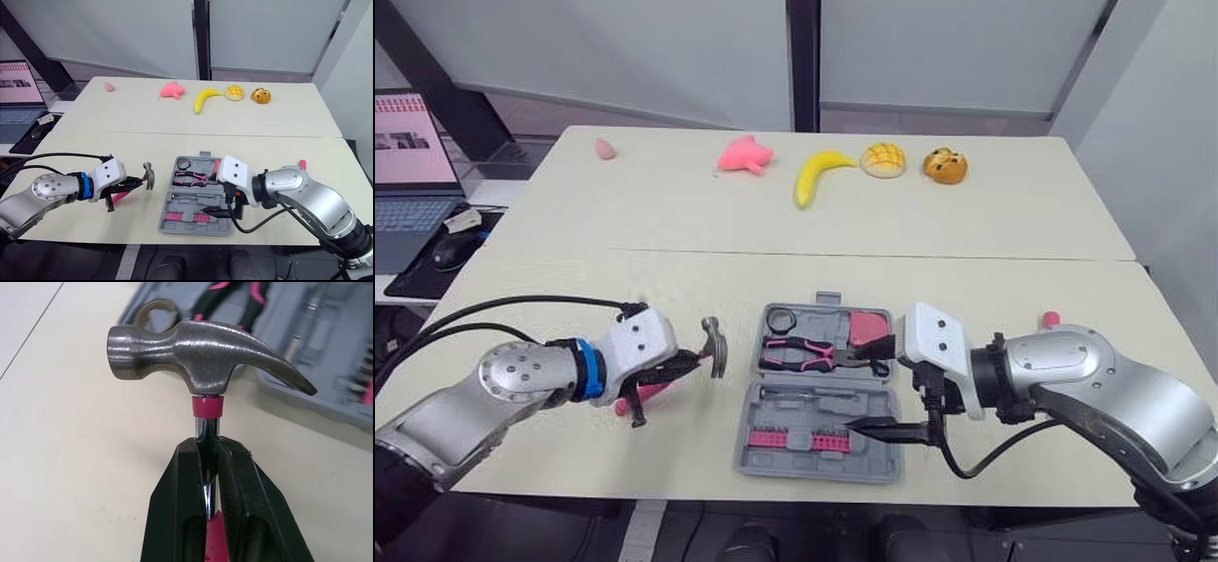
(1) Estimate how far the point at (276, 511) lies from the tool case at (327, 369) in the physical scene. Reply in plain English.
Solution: Straight-line distance, the tool case at (327, 369) to the point at (276, 511): 5.4 in.
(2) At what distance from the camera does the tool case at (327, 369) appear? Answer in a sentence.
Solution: The picture puts the tool case at (327, 369) at a depth of 6.3 in.
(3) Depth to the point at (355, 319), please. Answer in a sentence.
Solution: Seen from the camera, the point at (355, 319) lies at a depth of 6.4 in.
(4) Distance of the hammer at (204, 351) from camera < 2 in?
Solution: Nope
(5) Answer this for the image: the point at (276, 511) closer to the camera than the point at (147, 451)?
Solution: Yep
